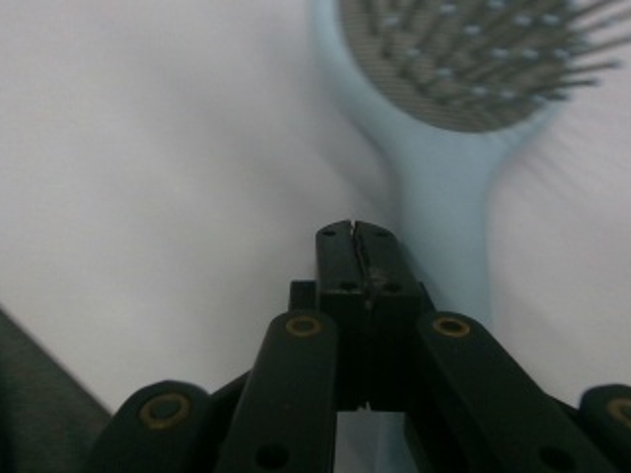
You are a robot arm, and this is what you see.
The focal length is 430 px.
Q1. Of point column 123, row 304 and point column 411, row 341, which sits deeper in the scene? Answer in a sentence.
A1. It's point column 123, row 304.

Q2. Any idea how far the desk at column 137, row 148 is from point column 123, row 304? Tell me briefly.
A2. Roughly 42 millimetres.

Q3. Roughly how far is point column 598, row 337 from point column 231, row 377 in the actual scene? Tell me briefly.
A3. approx 100 millimetres

Q4. what's the real distance point column 150, row 162 to point column 419, row 48
Answer in a sentence.
A4. I'd say 74 millimetres.

